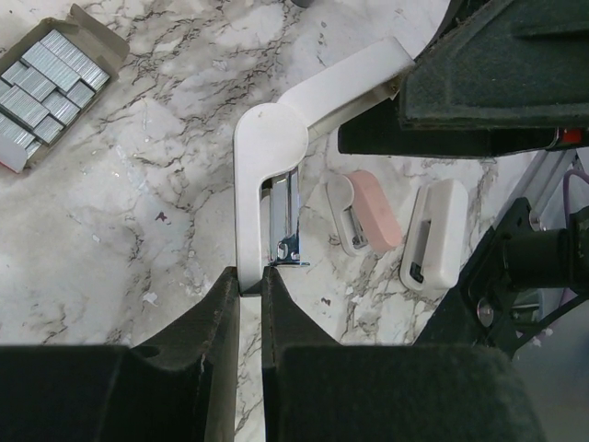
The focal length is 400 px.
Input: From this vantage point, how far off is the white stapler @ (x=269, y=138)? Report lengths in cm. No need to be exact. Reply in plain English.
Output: Looking through the camera, the white stapler @ (x=269, y=138) is about 14 centimeters away.
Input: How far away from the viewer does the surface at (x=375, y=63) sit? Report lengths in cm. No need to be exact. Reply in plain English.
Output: The z-distance from the camera to the surface at (x=375, y=63) is 14 centimeters.
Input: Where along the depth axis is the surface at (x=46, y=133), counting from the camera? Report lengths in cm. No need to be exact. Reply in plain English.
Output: Seen from the camera, the surface at (x=46, y=133) lies at a depth of 19 centimeters.
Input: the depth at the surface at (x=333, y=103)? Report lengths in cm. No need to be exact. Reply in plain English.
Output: From where the picture was taken, the surface at (x=333, y=103) is about 14 centimeters away.
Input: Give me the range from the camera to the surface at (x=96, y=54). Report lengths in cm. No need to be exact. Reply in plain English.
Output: The photo places the surface at (x=96, y=54) at a depth of 21 centimeters.
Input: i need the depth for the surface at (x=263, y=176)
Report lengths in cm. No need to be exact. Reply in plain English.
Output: The estimated depth of the surface at (x=263, y=176) from the camera is 13 centimeters.
